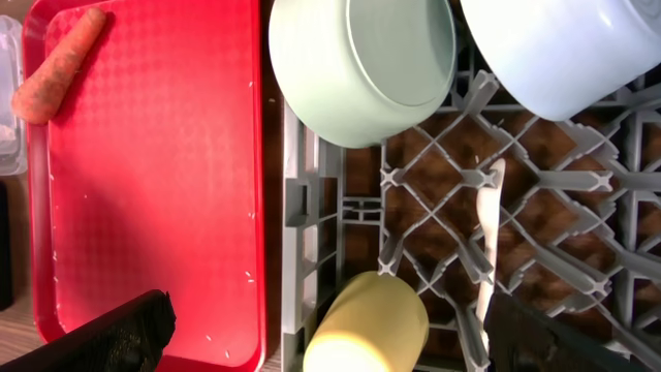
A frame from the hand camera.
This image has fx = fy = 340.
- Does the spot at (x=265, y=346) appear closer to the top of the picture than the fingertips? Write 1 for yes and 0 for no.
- 0.
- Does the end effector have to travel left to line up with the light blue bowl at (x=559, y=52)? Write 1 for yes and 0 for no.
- 0
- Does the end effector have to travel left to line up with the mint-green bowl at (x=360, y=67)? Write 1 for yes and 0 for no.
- 0
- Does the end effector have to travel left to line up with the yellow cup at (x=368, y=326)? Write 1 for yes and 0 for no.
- 0
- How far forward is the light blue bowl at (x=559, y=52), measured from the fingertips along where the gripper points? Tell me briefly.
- Estimated 3.5 in.
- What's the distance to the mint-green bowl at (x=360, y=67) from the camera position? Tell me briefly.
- Depth: 6.4 in.
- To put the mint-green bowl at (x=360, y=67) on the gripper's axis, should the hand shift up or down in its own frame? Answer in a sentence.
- Shift up.
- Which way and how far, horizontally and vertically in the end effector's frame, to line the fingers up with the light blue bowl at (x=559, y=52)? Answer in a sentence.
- Move 4.0 in to the right and 2.5 in up.
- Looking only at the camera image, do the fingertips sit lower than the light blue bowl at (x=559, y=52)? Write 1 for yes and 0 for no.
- 1.
